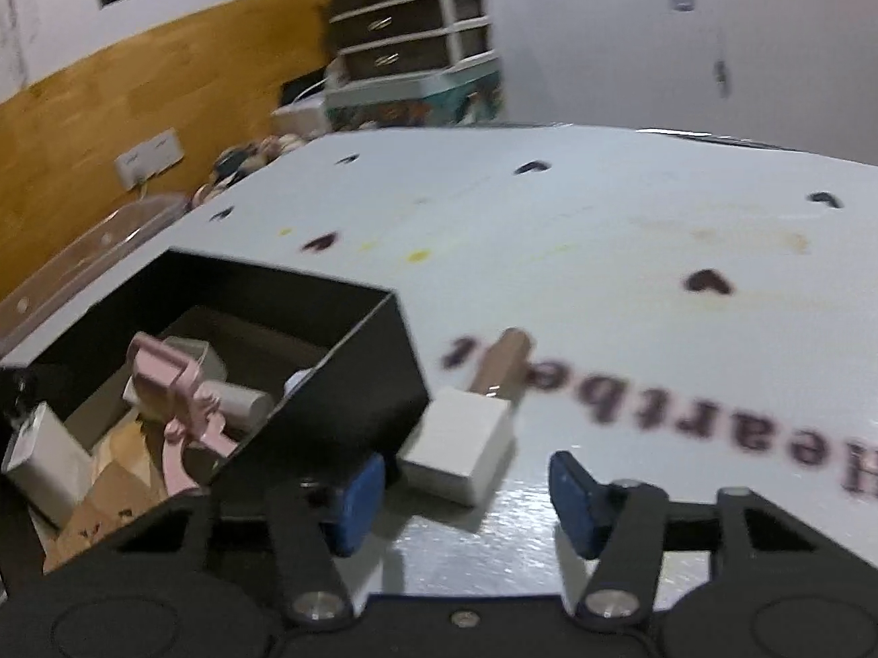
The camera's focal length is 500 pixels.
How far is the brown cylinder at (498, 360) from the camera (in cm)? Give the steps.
Real size ≈ 2.0 cm
Endpoints: (483, 357), (527, 367)
Size in the image = √((527 − 483)² + (367 − 357)²) = 45 px
Distance = focal length × real size ÷ size in the image = 500 × 2.0 ÷ 45 = 22.2 cm
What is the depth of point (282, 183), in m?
0.56
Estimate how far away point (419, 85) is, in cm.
96.3
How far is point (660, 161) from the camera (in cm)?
40.2
